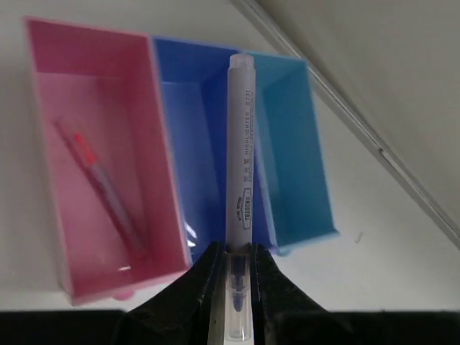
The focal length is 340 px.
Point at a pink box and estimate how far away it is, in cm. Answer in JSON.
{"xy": [95, 82], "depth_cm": 27.4}
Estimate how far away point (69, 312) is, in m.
0.035
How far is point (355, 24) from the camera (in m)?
0.389
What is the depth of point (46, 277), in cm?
24.7
